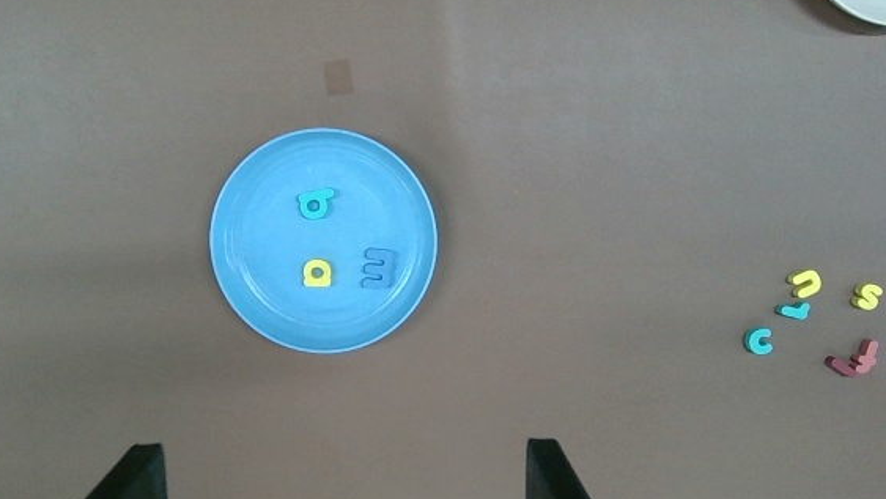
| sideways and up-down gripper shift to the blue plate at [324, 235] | 47 mm to the left, 17 mm up |
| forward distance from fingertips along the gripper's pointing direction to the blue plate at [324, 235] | 390 mm |
